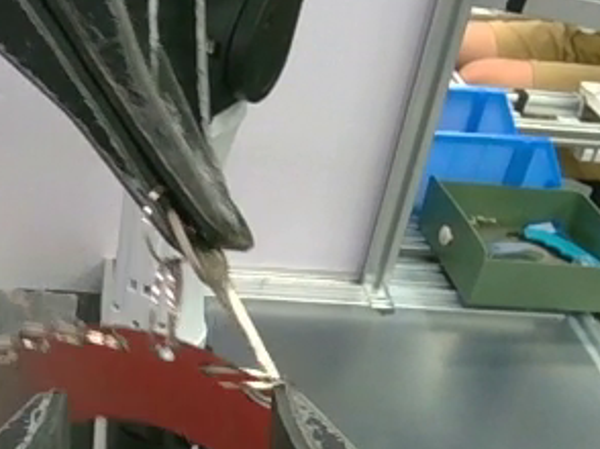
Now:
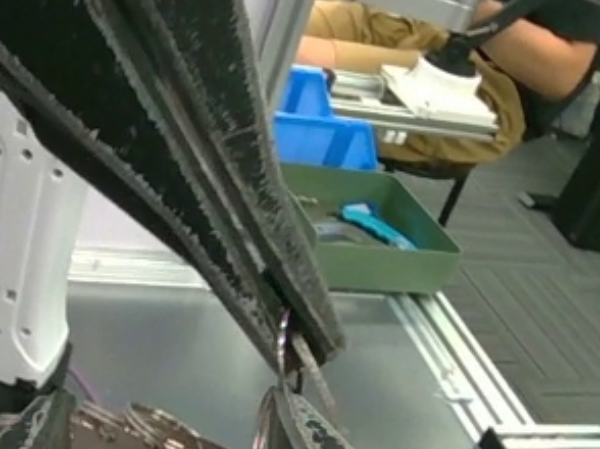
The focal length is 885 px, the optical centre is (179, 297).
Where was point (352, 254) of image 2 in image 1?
[525, 270]
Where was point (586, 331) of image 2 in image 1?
out of view
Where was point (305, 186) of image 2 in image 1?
[483, 206]
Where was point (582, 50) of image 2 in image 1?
out of view
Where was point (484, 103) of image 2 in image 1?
out of view
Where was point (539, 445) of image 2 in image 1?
out of view
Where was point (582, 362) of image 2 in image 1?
out of view
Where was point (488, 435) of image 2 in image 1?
out of view
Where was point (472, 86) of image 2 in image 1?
out of view
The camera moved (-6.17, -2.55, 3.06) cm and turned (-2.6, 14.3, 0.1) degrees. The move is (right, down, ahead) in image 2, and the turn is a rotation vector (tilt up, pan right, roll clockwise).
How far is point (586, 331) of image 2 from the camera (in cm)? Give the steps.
Match in image 1: out of view, so can't triangulate
Estimated depth: about 266.7 cm
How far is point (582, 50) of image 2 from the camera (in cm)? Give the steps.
Match in image 1: out of view, so can't triangulate
Estimated depth: about 147.8 cm
